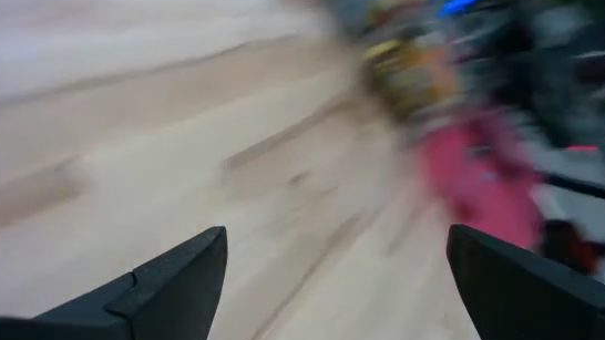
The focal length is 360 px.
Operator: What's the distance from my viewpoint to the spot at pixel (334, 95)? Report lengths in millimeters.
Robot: It's roughly 446 millimeters from the lens.
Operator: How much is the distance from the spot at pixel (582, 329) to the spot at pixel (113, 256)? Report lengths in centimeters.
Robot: ~22.5 centimeters
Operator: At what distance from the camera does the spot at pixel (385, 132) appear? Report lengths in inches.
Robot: Its depth is about 19.2 inches.
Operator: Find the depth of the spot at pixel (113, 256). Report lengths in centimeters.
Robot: Estimated at 21.5 centimeters.
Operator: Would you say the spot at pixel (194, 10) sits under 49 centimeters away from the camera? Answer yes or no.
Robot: yes
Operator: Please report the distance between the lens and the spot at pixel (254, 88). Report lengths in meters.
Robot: The spot at pixel (254, 88) sits about 0.361 meters away.
